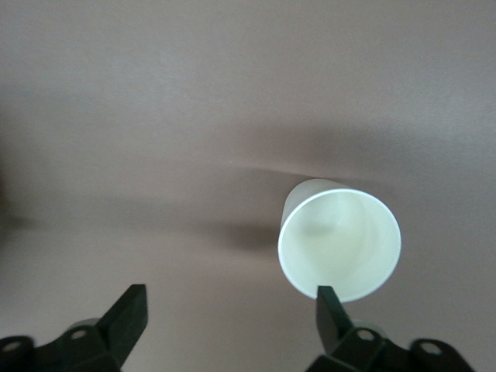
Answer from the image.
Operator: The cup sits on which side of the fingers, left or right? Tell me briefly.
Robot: Relative to the end effector, the cup falls on the right.
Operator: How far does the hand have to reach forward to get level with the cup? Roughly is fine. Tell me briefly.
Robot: The cup lies ahead of the gripper tips, along the gripper axis, by 9cm.
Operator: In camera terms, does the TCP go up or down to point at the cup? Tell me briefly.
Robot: In the camera picture, the vertical way to aim at the cup is up.
